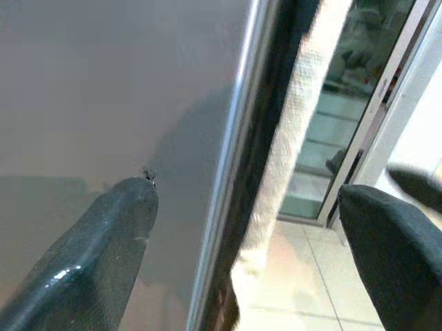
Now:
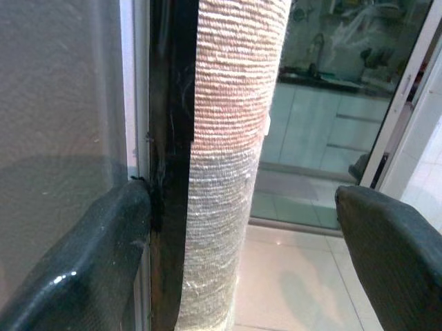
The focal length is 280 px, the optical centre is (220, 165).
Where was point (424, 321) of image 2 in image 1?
on the gripper
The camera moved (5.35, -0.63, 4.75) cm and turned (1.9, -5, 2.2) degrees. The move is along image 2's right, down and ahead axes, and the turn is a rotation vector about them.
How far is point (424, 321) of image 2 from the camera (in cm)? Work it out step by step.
Match in image 1: it moves with the camera, so can't triangulate
Depth ≈ 6.1 cm
